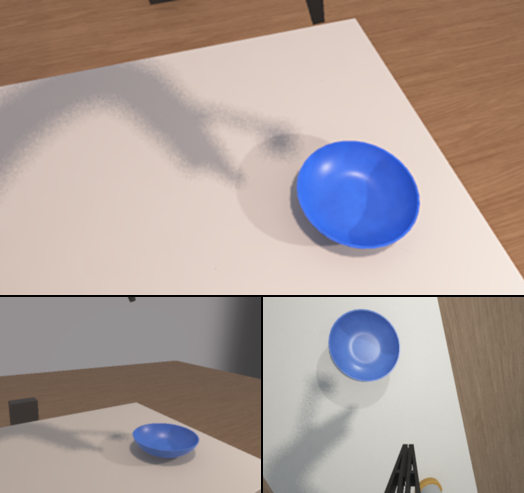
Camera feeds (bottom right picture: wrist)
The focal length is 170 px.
the bowl at (364, 345) less than 19 inches from the end effector fingertips Yes.
